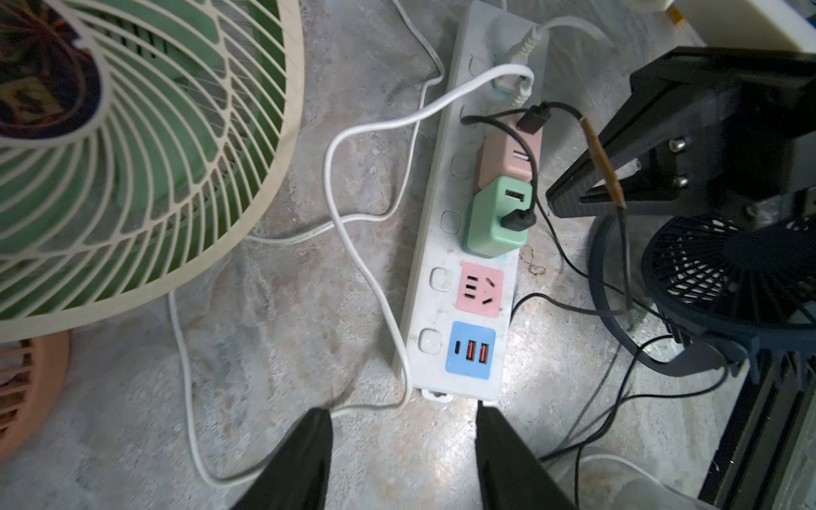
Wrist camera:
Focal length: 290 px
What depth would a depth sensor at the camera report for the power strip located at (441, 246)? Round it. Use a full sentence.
Looking through the camera, the power strip located at (441, 246) is about 21 cm away.
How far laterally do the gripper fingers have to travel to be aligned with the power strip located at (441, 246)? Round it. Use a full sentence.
The horizontal offset in the image from the tool tip to the power strip located at (441, 246) is 3 cm to the right.
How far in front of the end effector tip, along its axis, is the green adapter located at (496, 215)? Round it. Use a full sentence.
Along the tool axis, the green adapter located at (496, 215) sits beyond the tool tip by 10 cm.
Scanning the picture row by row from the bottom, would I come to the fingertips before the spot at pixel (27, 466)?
No.
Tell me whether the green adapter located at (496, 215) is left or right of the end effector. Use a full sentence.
With respect to the fingers, the green adapter located at (496, 215) is located on the right.
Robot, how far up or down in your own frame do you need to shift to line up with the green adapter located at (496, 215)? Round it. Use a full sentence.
To line the gripper up with the green adapter located at (496, 215) in its own frame, it must move 3 cm up.
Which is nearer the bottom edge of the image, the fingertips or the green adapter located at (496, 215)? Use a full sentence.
The fingertips are nearer the bottom of the image than the green adapter located at (496, 215).
